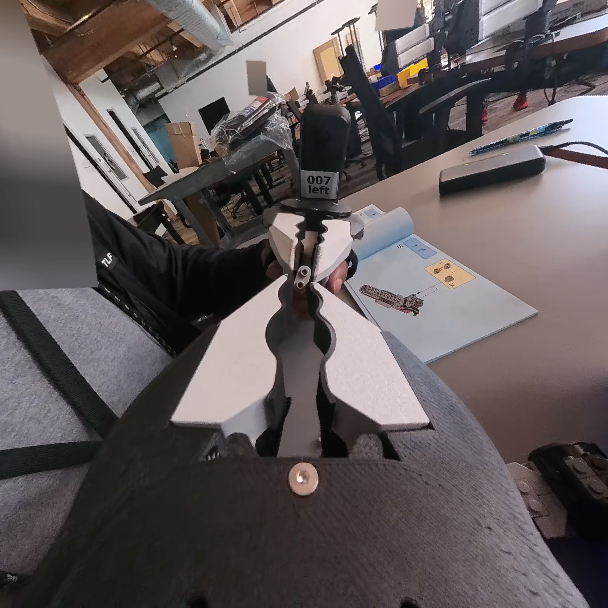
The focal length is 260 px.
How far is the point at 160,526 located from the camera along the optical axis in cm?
4.4

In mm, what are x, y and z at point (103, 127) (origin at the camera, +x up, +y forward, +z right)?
(3150, 4551, -3585)

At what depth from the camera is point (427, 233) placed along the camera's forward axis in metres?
0.367

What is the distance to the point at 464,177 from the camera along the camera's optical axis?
1.299ft

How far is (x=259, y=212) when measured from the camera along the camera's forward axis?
2661 millimetres

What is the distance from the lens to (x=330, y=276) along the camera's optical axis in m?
0.214

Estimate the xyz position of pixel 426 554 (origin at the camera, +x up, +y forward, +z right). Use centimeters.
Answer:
(-4.1, 4.2, 2.0)

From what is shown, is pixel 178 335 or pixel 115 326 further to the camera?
pixel 178 335

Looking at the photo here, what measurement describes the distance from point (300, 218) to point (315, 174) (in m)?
0.067

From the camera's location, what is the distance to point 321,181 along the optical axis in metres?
0.265

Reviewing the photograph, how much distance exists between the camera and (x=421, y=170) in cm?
53.6

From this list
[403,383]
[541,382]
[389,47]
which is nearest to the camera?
[403,383]

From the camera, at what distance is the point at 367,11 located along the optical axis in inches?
191.15

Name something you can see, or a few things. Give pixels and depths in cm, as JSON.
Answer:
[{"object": "black power bank", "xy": [493, 167], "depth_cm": 37.9}, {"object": "pen", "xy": [520, 135], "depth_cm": 44.8}, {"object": "instruction booklet", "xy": [444, 296], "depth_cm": 27.3}]

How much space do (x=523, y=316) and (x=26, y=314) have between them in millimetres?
419

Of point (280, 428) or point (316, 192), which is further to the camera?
point (316, 192)

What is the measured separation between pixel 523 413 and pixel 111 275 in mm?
412

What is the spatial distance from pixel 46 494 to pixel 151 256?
0.887ft
